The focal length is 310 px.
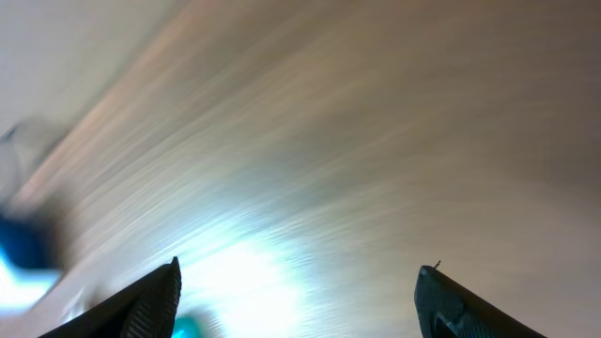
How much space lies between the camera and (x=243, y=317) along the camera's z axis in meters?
0.247

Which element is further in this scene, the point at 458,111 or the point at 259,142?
the point at 259,142

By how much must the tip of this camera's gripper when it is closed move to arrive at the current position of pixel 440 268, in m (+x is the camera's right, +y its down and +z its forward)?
(0.085, 0.024, 0.084)

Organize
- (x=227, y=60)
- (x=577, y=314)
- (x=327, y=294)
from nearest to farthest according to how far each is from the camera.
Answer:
(x=577, y=314) → (x=327, y=294) → (x=227, y=60)

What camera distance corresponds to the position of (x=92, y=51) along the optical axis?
33.2cm

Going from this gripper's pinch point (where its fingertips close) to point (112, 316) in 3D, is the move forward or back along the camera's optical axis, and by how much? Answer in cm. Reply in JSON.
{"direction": "back", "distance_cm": 3.2}

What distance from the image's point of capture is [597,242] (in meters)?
0.146

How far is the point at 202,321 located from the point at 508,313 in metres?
0.233

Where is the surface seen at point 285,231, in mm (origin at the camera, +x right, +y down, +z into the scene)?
(-10, 49, 234)

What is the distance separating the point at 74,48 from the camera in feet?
1.056

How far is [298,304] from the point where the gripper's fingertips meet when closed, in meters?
0.145

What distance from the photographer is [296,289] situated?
22.5cm

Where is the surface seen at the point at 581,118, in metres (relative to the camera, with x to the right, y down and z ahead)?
(0.144, -0.025, 0.153)

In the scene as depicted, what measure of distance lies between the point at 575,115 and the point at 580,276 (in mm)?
80

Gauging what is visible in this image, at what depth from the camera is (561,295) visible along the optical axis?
0.152 m

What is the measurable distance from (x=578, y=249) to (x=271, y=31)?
0.247 metres

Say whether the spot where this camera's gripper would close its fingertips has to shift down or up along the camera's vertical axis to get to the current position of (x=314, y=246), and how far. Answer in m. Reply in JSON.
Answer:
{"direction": "down", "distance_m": 0.022}

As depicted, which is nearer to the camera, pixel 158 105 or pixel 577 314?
pixel 577 314

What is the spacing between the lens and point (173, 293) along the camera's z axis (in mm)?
91

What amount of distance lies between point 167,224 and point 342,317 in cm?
19.1

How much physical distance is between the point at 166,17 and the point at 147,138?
0.434 feet

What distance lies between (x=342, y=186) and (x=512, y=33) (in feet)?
0.440

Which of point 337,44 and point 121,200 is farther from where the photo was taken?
point 121,200

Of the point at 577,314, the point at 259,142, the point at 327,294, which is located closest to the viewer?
the point at 577,314

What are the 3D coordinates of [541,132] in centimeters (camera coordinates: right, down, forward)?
(13.0, -1.9, 16.1)

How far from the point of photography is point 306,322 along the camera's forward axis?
0.219 m

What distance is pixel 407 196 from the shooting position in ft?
0.630
